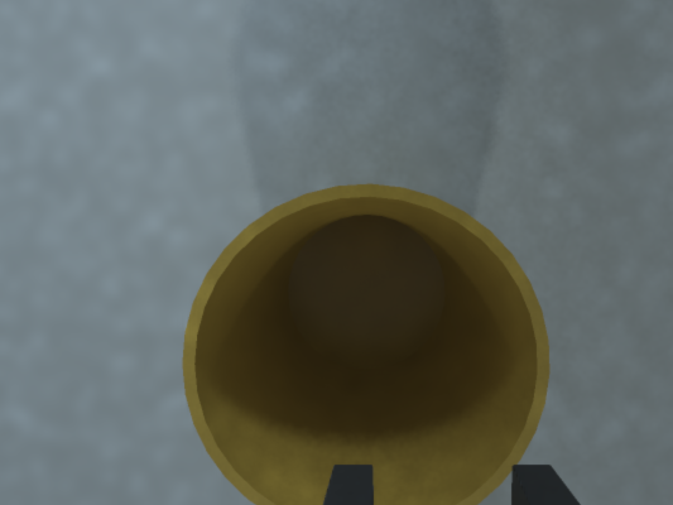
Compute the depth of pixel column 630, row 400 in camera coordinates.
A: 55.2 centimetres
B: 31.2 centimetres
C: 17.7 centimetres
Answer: B: 31.2 centimetres
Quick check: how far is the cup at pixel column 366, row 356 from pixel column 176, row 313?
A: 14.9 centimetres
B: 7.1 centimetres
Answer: B: 7.1 centimetres
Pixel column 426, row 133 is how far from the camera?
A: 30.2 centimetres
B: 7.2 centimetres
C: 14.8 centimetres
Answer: A: 30.2 centimetres
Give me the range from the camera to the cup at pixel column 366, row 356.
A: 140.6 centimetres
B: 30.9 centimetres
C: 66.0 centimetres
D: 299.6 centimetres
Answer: B: 30.9 centimetres
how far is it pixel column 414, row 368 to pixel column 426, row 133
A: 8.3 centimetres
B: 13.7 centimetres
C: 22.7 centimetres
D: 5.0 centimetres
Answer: A: 8.3 centimetres
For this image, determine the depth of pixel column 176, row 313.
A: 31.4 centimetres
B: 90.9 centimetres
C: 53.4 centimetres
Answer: A: 31.4 centimetres
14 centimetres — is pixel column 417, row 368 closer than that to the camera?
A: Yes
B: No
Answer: B: No
